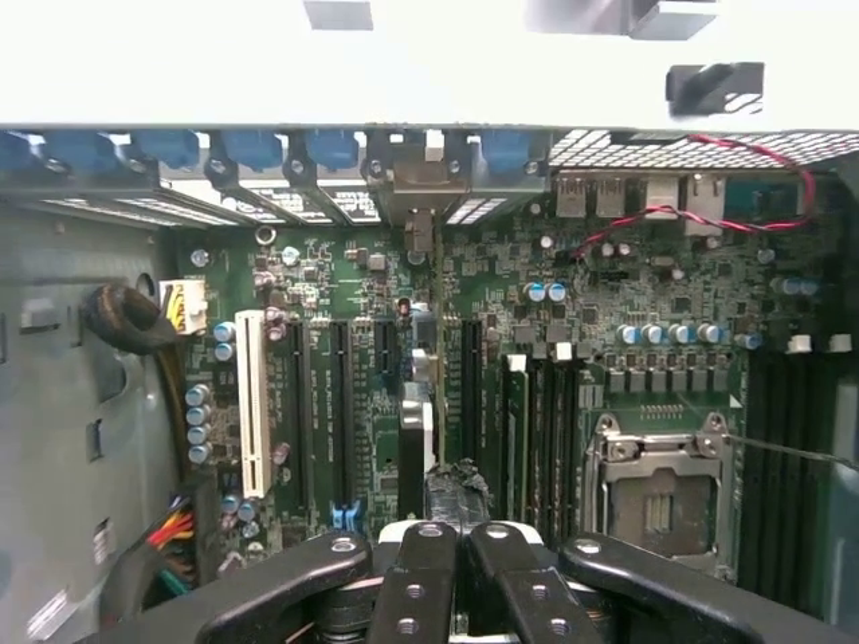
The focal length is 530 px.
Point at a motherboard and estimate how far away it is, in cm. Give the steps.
Position in the image: (571, 368)
Edges: (186, 361), (748, 381)
Apparent size = sqrt((748 - 186)**2 + (381 - 361)**2) = 562 px
Real size ~ 27.4 cm
Distance from the camera = focal length * real size / apparent size = 530 * 27.4 / 562 = 25.8 cm
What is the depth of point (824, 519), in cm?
26.9
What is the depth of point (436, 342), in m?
0.198
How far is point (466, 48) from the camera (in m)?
0.096
